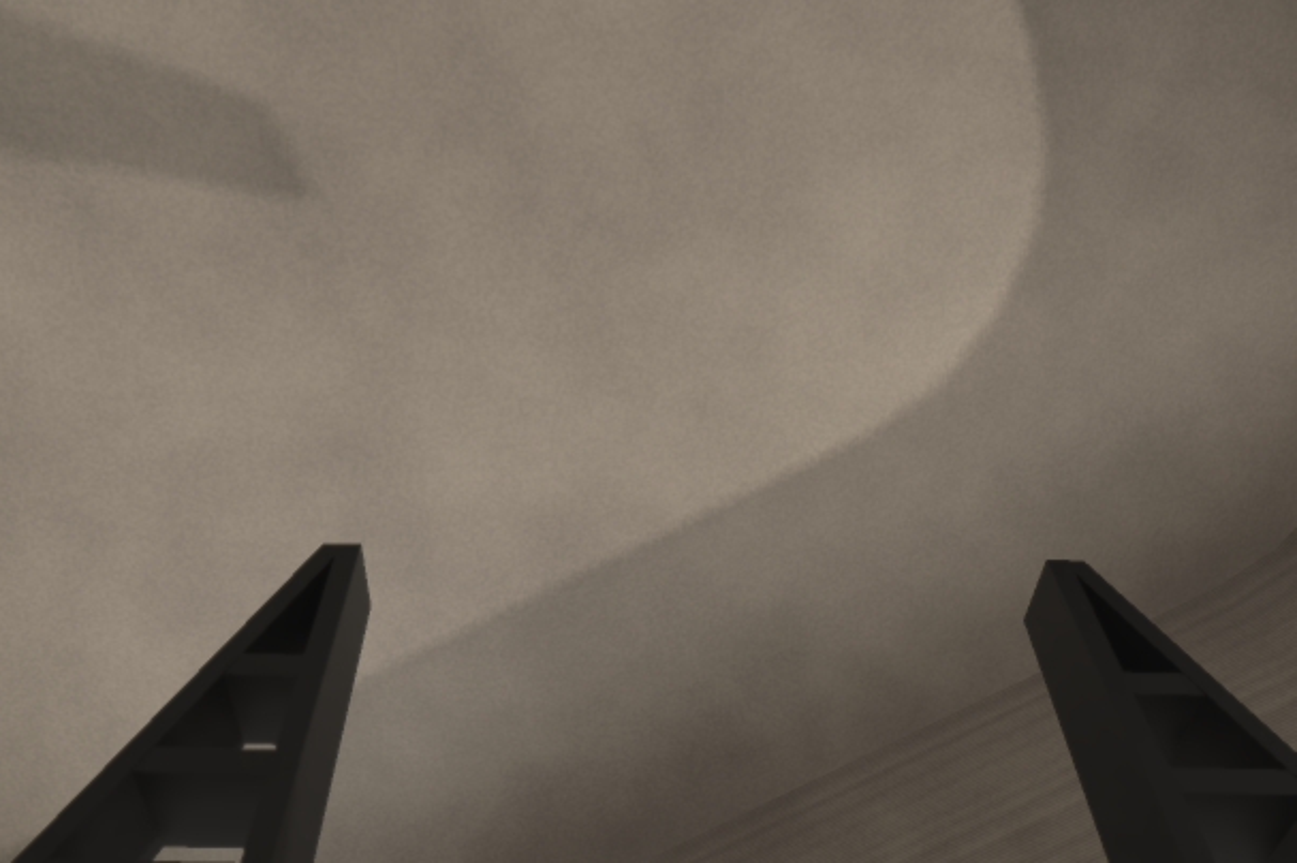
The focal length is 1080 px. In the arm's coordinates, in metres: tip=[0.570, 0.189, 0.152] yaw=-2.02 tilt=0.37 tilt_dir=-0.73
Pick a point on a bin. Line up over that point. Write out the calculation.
Bin: pixel (607, 317)
Where the gripper would land: (636, 420)
Gap right in the picture ≈ -0.005 m
Gap up in the picture ≈ 0.017 m
Picture right, in the arm's axes = (cos(yaw), sin(yaw)) = (cos(-2.02), sin(-2.02)) = (-0.434, -0.901)
Picture up, in the arm's axes = (-sin(yaw), cos(yaw)) = (0.901, -0.434)
Move = gap right × picture right + gap up × picture up = -0.005 × (-0.434, -0.901) + 0.017 × (0.901, -0.434) = (0.017, -0.003) m
Goal = tip + move = (0.570, 0.189) + (0.017, -0.003) = (0.587, 0.186) m
Distance to move = √(0.017² + (-0.003)²) = 0.017 m
Lined up already (within 0.02 m)? 0.017 < 0.02, so yes
